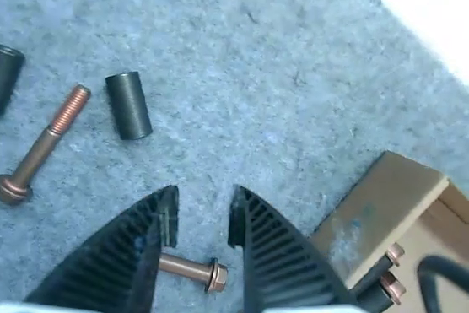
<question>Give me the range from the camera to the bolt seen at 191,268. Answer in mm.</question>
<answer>Around 221 millimetres.</answer>
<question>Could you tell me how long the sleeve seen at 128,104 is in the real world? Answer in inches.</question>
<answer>Around 1.4 inches.</answer>
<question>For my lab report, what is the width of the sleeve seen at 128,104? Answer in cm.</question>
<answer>Around 1.9 centimetres.</answer>
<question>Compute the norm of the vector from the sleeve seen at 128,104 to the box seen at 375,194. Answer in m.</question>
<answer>Around 0.141 metres.</answer>
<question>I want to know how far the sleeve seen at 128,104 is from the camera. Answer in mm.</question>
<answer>Around 197 millimetres.</answer>
